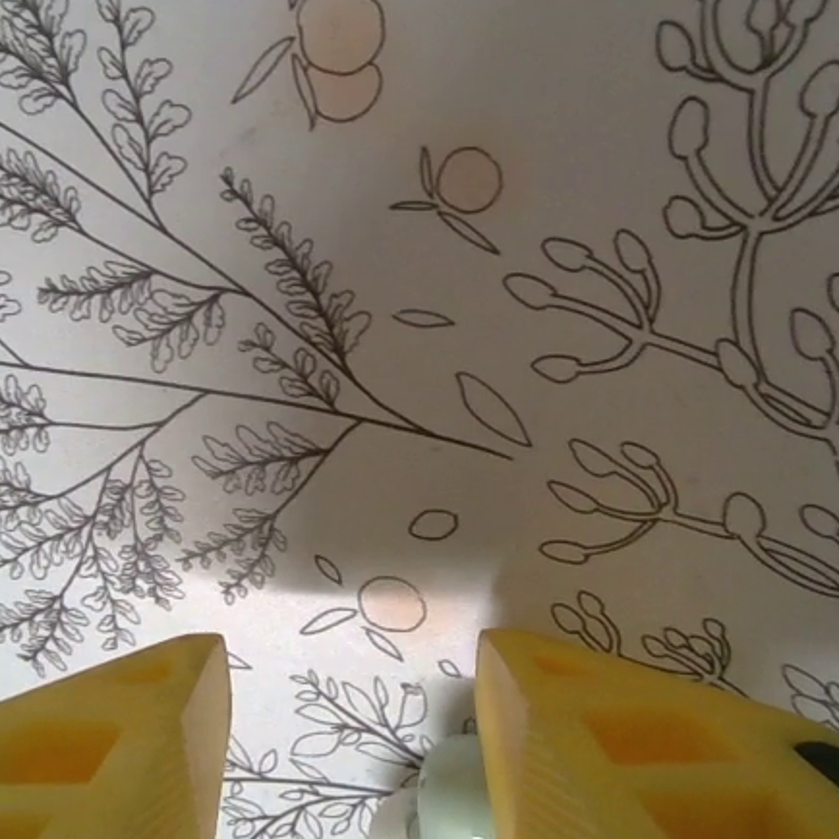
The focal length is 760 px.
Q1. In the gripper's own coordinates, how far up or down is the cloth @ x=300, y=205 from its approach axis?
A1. Up: 0.053 metres

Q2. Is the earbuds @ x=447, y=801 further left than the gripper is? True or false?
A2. False

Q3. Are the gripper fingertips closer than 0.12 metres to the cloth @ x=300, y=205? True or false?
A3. True

